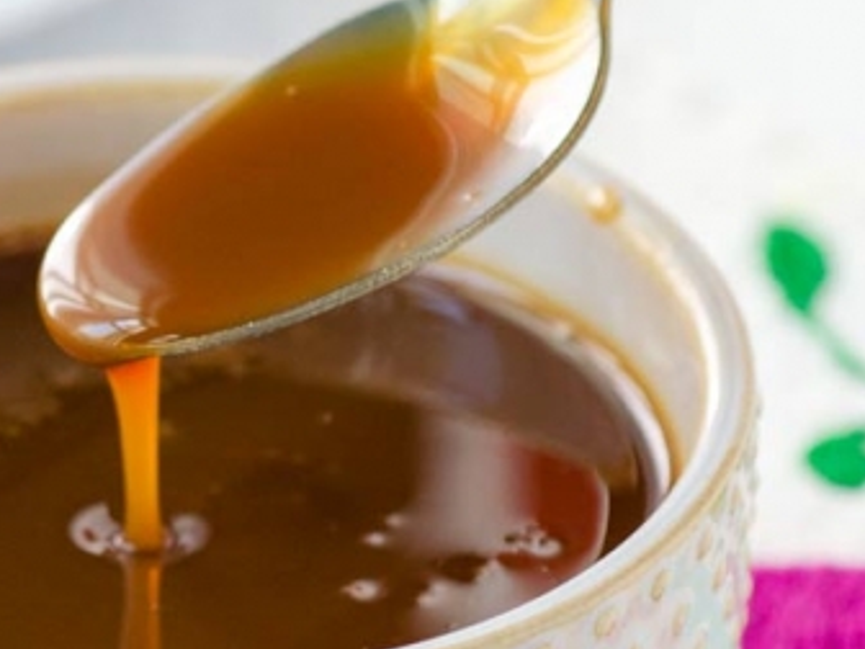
Compare the depth of the surface at (x=693, y=27) and the spoon bowl at pixel (x=333, y=168). Which is farther? Answer in JSON.
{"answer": "surface at (x=693, y=27)"}
Less than 200 mm between the lens and the caramel sauce at pixel (x=256, y=472)? Answer in JSON.
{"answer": false}
So how far is the caramel sauce at pixel (x=256, y=472) from the surface at (x=693, y=27)? (Unit: millimetres) Answer in JSON.
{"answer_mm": 165}
